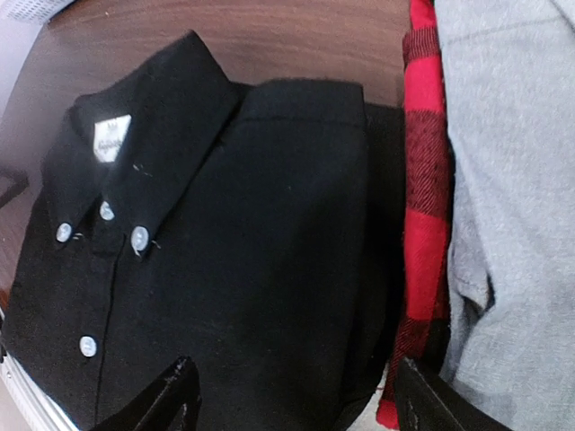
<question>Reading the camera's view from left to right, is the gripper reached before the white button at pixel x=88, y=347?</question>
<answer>No</answer>
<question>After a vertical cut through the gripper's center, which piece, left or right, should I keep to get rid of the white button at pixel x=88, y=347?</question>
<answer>Right</answer>
